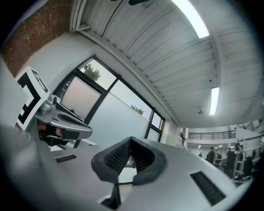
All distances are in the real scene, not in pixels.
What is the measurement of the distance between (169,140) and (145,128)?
3.748 ft

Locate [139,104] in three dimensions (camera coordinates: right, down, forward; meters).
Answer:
(0.248, -0.029, 2.016)

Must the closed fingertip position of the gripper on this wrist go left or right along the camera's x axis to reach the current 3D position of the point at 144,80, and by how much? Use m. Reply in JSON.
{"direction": "right", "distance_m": 0.342}

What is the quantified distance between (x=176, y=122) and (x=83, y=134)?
3.365m

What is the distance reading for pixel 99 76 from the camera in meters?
1.427

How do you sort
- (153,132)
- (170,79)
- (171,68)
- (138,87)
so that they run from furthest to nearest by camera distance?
(153,132), (138,87), (170,79), (171,68)

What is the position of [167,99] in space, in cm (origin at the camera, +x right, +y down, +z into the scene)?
(127.5, -21.2, 208.3)

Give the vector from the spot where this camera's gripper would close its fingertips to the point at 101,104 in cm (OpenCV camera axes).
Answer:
(-67.9, -7.3, 121.0)

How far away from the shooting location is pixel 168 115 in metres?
2.391

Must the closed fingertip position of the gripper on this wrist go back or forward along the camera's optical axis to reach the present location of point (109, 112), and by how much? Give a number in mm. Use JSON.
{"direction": "forward", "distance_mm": 1299}

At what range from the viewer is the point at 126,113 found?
1.691 meters

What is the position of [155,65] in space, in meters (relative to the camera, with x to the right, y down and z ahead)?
(0.583, -0.997, 1.329)

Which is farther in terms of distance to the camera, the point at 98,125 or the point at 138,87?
the point at 138,87

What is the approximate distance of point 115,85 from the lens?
5.337 feet

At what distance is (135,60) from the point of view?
1.407m

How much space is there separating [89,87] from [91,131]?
1.606 meters

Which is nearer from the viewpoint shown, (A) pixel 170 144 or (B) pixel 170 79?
(B) pixel 170 79

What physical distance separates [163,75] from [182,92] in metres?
0.791

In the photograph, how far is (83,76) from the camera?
1.086 meters

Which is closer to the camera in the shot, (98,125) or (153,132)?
(98,125)

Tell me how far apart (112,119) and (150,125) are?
51.31 inches

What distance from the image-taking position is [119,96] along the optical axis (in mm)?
1656

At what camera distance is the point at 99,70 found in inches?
56.68

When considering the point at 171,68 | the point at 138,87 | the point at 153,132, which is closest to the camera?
the point at 171,68

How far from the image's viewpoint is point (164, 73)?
4.576ft

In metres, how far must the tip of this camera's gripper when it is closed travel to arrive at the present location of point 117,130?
1.510

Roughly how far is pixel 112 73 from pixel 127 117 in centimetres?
132.7
